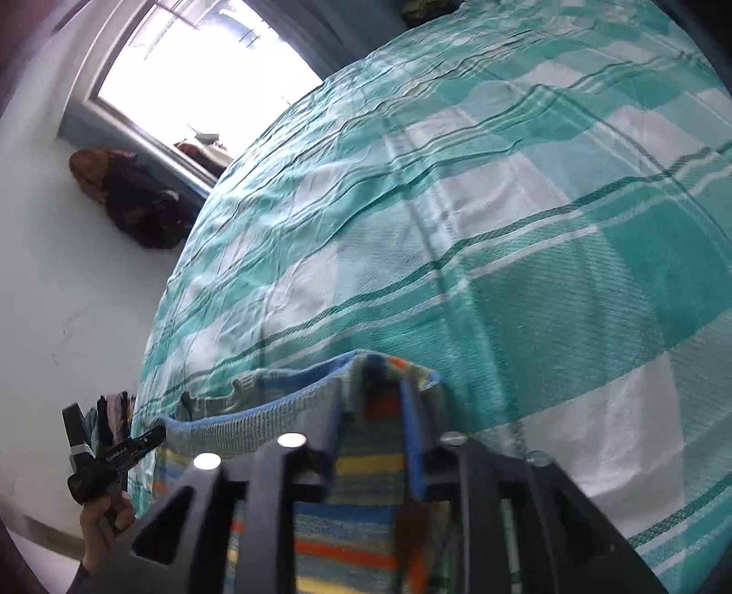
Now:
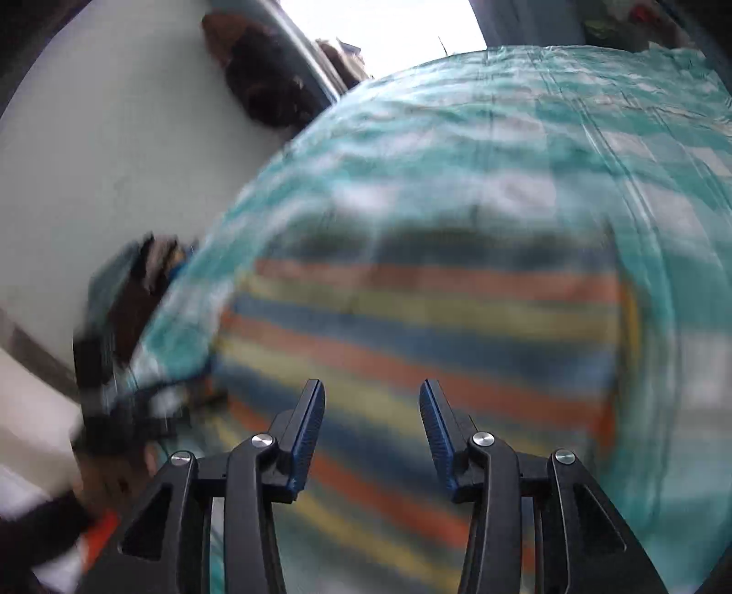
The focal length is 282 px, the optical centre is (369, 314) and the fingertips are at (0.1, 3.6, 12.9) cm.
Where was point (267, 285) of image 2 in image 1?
[172, 455]
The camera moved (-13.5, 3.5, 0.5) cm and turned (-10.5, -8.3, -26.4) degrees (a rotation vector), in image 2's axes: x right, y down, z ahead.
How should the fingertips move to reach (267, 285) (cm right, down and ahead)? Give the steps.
Same point in image 1: (172, 455)
Lens distortion: too large to triangulate
Depth ≈ 30.4 cm
Right of the camera ≈ -11.5 cm
Down from the camera ≈ -3.3 cm
From the fingertips = (right, down, depth) - fingertips = (-11.5, -3.3, 30.4) - (0.1, 3.6, 12.9) = (-11.6, -6.9, 17.5) cm
If I closed now, would that point be between the fingertips? no
